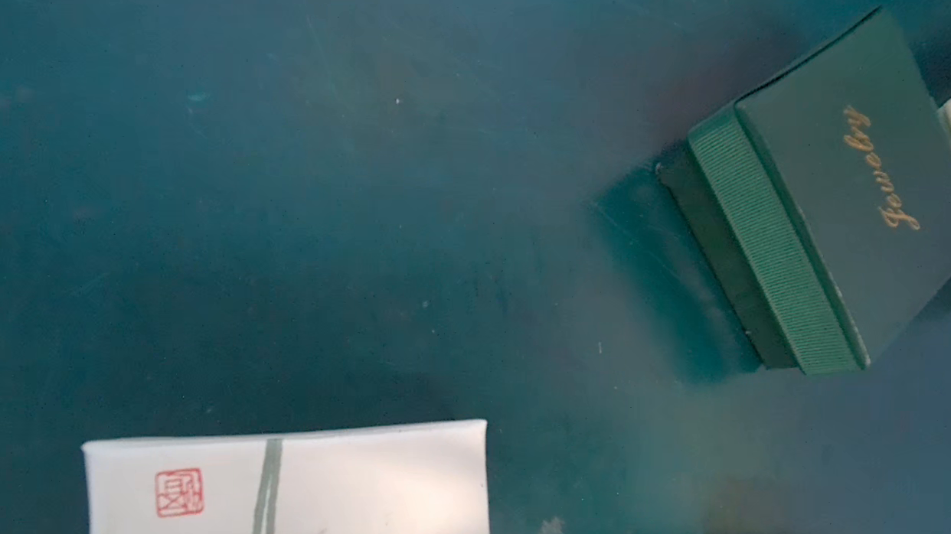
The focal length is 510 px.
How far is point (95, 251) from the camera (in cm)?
12.3
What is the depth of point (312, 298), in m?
0.137
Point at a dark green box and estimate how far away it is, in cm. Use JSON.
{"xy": [819, 187], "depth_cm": 15.0}
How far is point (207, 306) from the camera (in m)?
0.129
